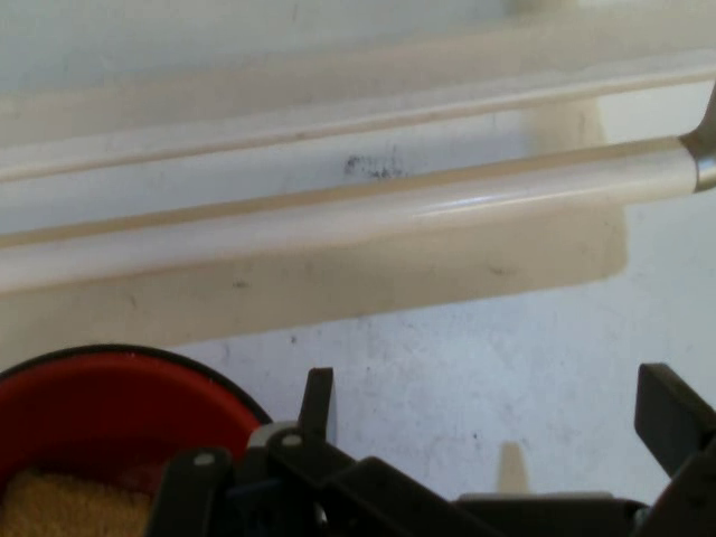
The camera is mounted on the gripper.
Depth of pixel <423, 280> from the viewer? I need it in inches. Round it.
12
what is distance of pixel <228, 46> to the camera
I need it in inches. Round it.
14
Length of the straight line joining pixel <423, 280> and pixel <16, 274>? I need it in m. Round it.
0.16
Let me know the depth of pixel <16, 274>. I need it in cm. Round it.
22
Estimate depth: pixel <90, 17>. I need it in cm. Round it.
36
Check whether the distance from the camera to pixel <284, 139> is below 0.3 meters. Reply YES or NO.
YES
